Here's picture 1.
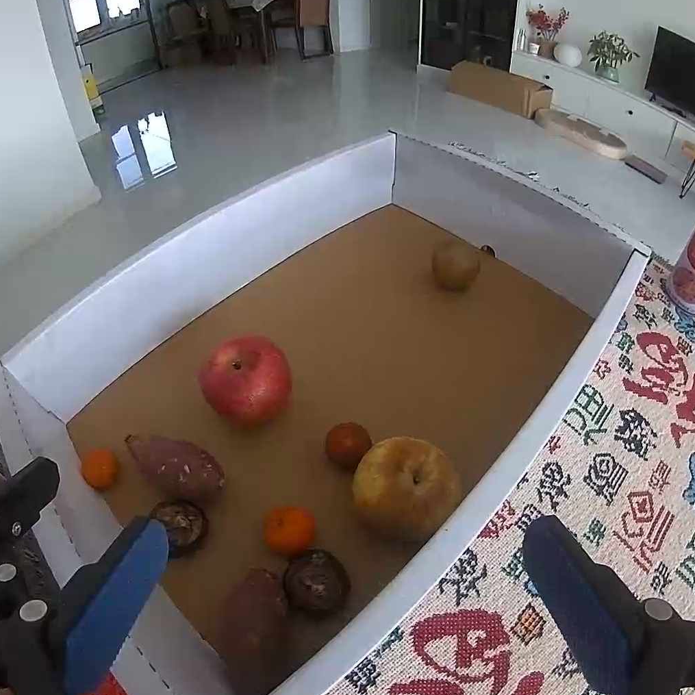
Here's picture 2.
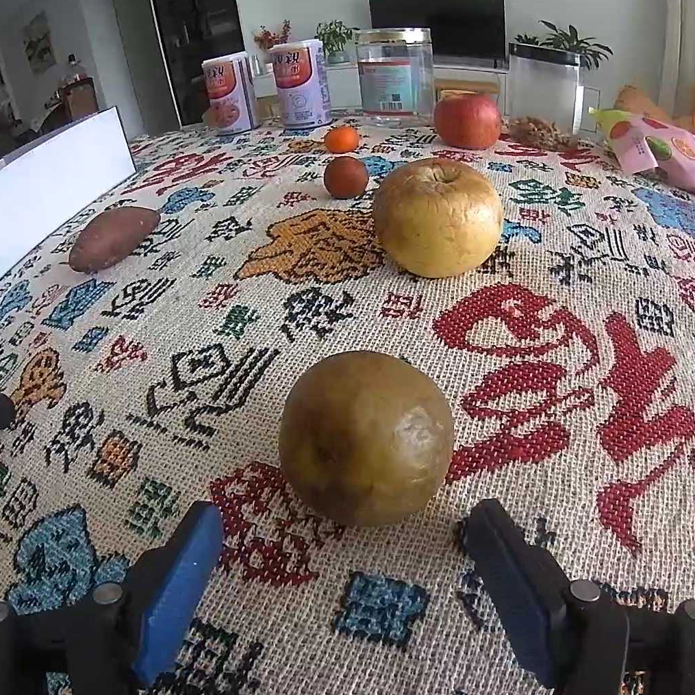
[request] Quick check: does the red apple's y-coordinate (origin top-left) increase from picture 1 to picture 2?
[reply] No.
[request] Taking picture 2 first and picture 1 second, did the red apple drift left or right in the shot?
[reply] Left.
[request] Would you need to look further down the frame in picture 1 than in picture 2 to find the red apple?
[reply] Yes.
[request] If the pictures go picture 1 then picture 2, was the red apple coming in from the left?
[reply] Yes.
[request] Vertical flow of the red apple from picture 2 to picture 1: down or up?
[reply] Down.
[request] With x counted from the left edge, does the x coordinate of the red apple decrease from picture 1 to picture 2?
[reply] No.
